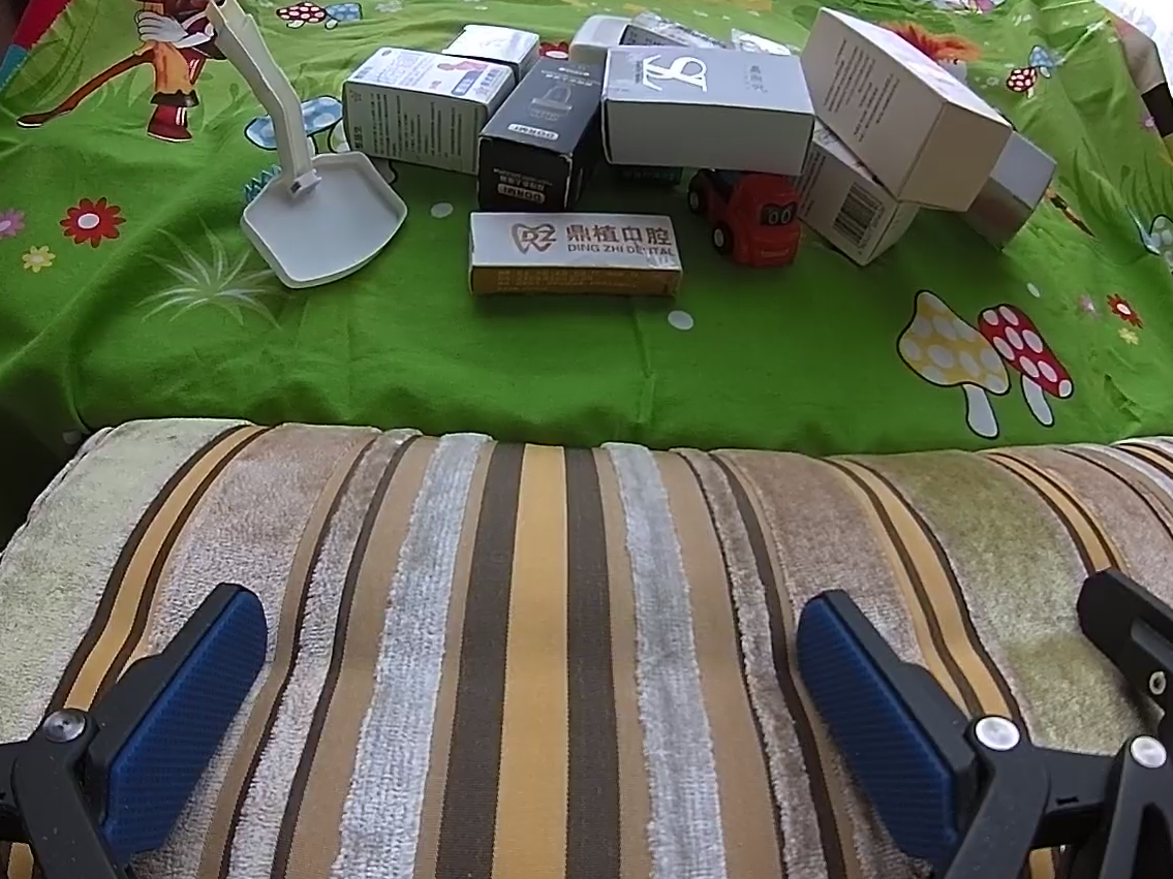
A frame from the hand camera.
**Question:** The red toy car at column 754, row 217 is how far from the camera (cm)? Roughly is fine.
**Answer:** About 24 centimetres.

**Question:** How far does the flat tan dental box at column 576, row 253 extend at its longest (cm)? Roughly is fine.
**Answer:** About 8 centimetres.

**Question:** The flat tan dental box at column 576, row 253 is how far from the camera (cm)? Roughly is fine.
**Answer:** About 23 centimetres.

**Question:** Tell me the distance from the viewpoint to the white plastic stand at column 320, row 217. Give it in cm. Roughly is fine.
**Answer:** About 23 centimetres.

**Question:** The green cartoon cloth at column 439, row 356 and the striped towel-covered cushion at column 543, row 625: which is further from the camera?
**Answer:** The green cartoon cloth.

